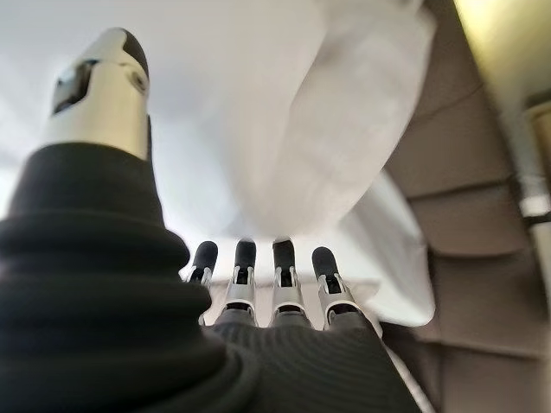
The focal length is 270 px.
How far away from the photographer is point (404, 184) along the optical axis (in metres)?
0.538

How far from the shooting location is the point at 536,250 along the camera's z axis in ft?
1.951

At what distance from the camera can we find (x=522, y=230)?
0.555m

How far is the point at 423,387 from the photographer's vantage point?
2.002ft

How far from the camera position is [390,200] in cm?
56.3

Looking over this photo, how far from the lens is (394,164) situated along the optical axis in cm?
50.3
